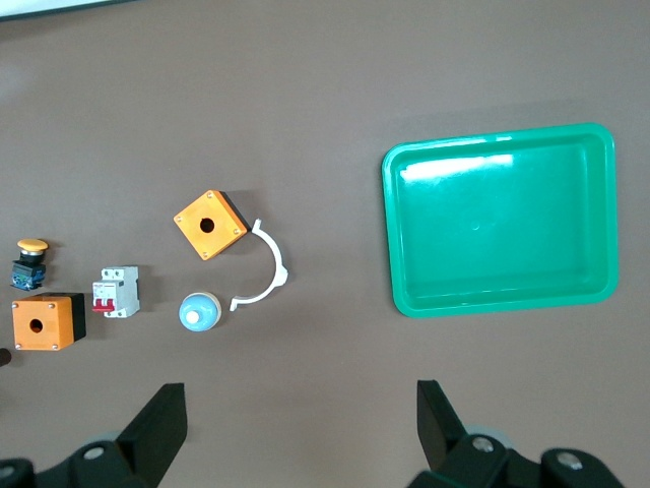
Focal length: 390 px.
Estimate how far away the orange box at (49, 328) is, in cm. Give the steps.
Real span ≈ 9.1 cm
Edge pixels: (48, 293), (50, 350)
Span in pixels = √((50 − 48)² + (350 − 293)²) = 57 px
Distance from the camera = focal length × real span / span in pixels = 390 × 9.1 / 57 = 62.3 cm
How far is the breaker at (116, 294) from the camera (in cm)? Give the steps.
Real span ≈ 7.6 cm
Edge pixels: (116, 267), (116, 317)
Span in pixels = 317 − 267 = 50 px
Distance from the camera = focal length × real span / span in pixels = 390 × 7.6 / 50 = 59.3 cm
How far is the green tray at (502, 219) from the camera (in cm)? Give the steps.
Real span ≈ 32.8 cm
Edge pixels: (388, 230), (616, 210)
Span in pixels = √((616 − 388)² + (230 − 210)²) = 229 px
Distance from the camera = focal length × real span / span in pixels = 390 × 32.8 / 229 = 55.9 cm
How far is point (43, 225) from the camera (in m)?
0.649
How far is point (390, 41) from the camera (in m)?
0.586
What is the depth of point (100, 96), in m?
0.621
